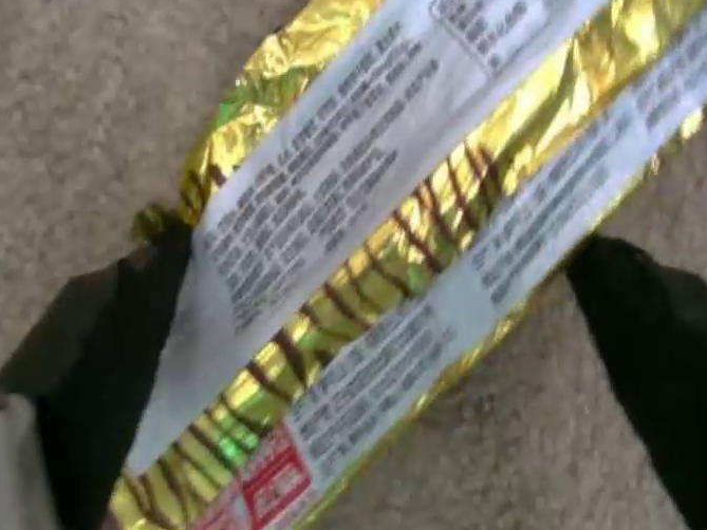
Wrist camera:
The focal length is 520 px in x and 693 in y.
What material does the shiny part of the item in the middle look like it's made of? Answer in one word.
Foil
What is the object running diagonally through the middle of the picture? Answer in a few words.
A shiny printed wrapper
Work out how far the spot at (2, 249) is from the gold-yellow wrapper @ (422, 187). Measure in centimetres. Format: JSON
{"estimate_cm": 9.5}
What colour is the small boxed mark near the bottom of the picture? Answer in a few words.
Red
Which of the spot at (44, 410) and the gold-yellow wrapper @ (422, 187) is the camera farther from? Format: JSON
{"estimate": "gold-yellow wrapper @ (422, 187)"}
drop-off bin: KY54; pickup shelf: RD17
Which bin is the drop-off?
The drop-off bin is KY54.
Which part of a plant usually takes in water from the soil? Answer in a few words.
The roots
